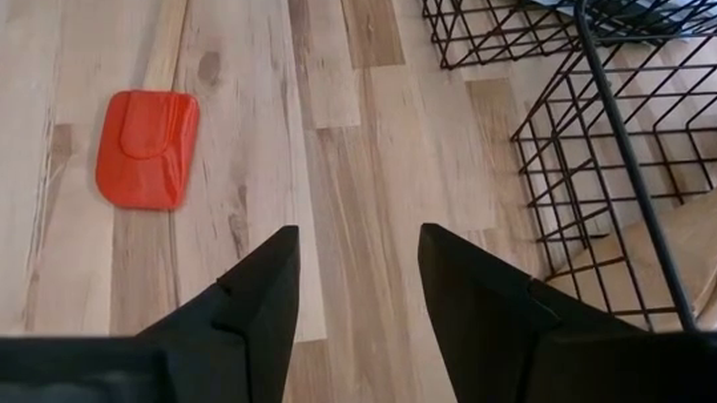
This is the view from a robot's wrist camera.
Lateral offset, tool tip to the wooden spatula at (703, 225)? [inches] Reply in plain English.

The left/right displacement of the wooden spatula at (703, 225) relative to the tool tip is 8.7 inches right.

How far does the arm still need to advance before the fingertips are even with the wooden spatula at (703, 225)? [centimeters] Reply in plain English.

Along where the gripper points, the separation between its tips and the wooden spatula at (703, 225) is 13.7 centimeters.

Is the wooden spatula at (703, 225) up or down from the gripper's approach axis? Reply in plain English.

In gripper coordinates, the vertical direction toward the wooden spatula at (703, 225) is down.

